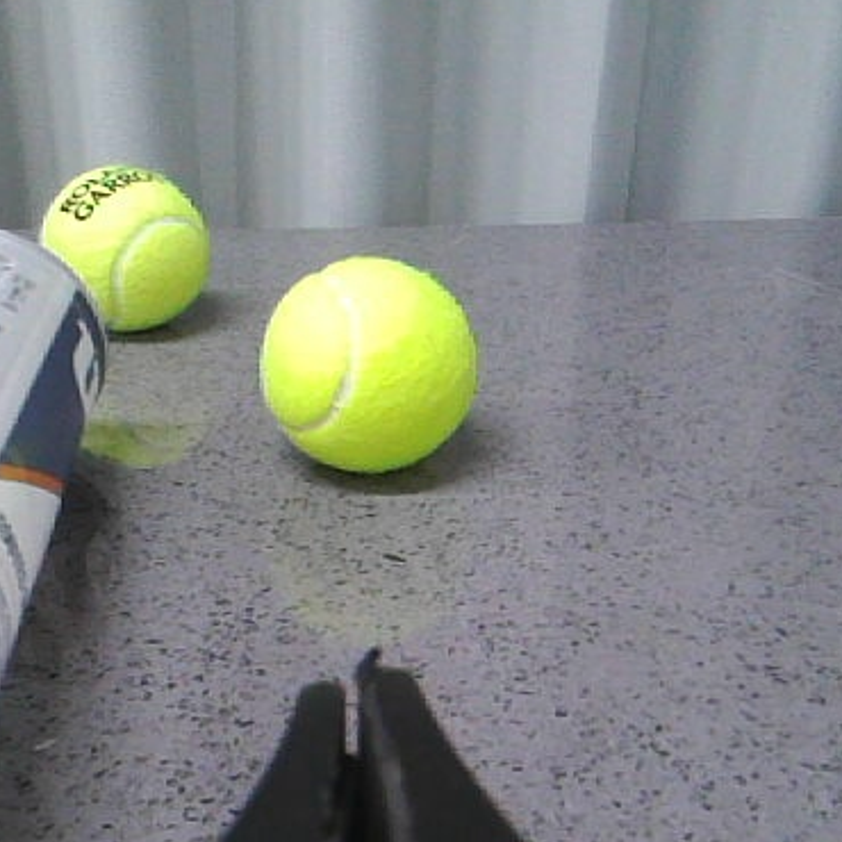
sideways offset the tennis ball located at (x=369, y=353) vs gripper

Roughly 0.004 m to the right.

Camera-to-tennis ball located at (x=369, y=353) range?

The tennis ball located at (x=369, y=353) sits about 0.317 m away.

